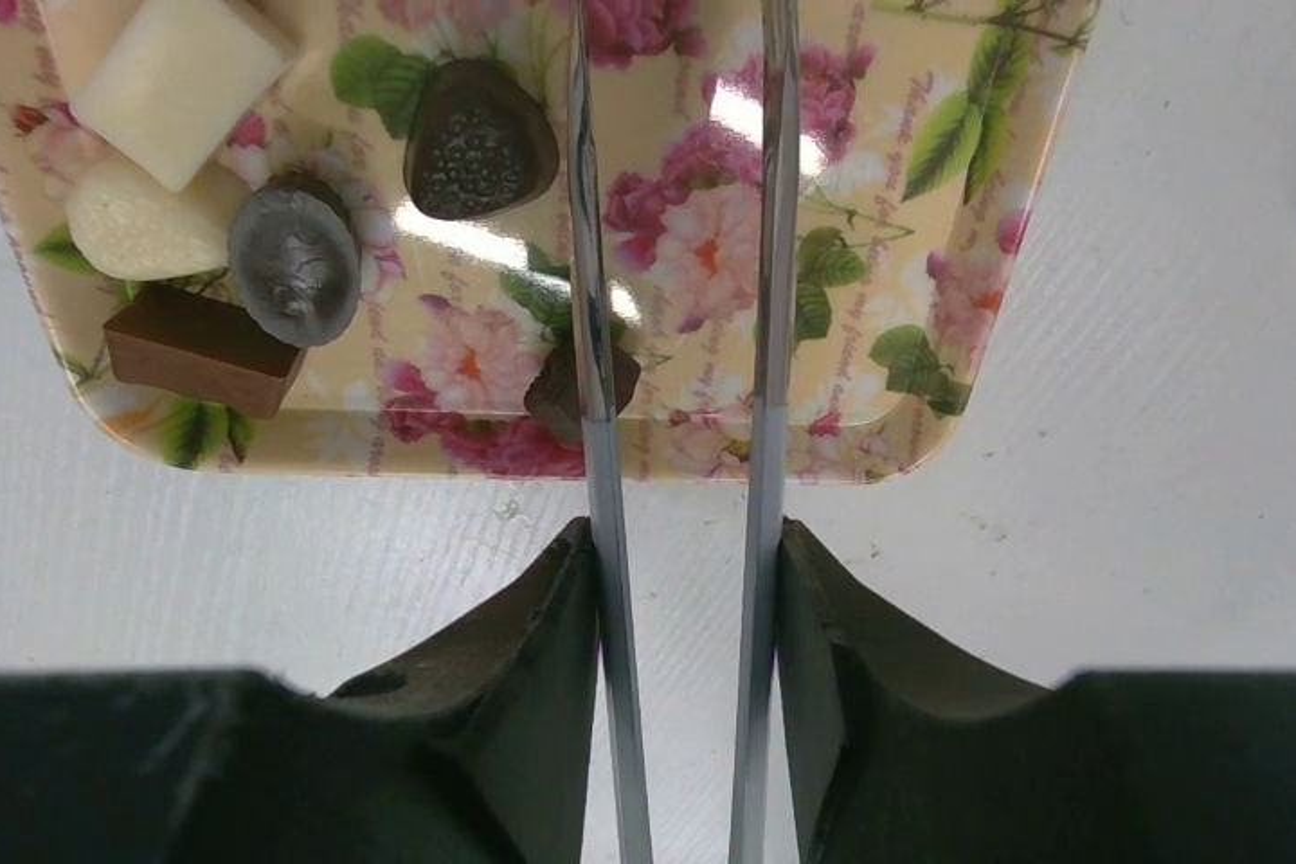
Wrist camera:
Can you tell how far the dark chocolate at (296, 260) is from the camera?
0.16 meters

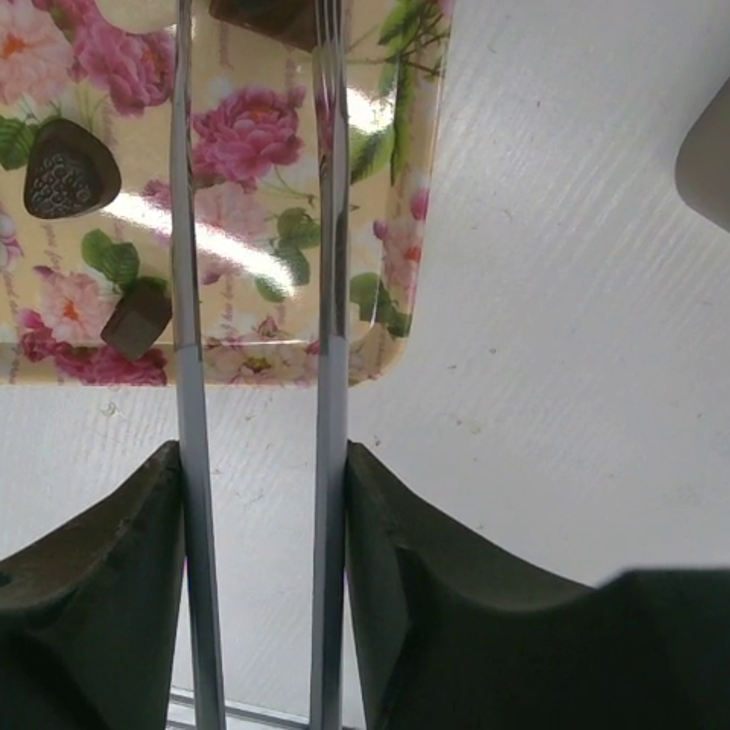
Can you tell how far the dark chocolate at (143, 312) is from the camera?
0.23 meters

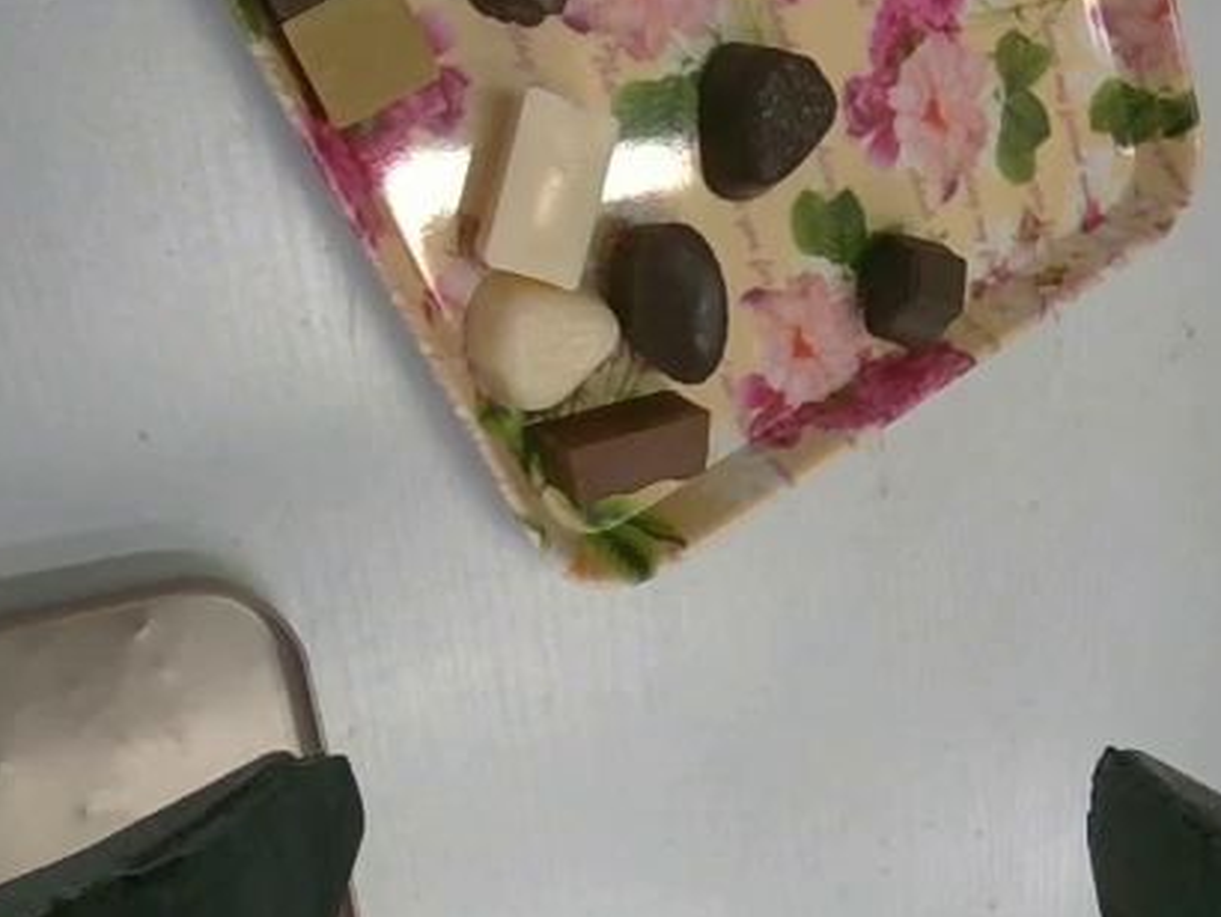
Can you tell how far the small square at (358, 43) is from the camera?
0.24 meters

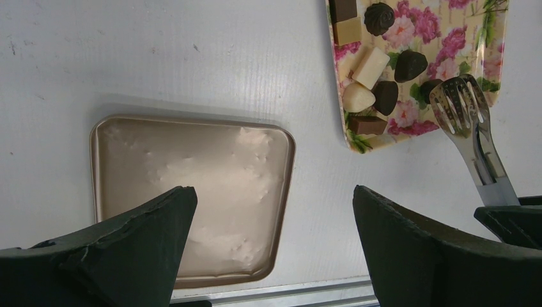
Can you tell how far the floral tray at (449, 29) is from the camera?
0.30 meters

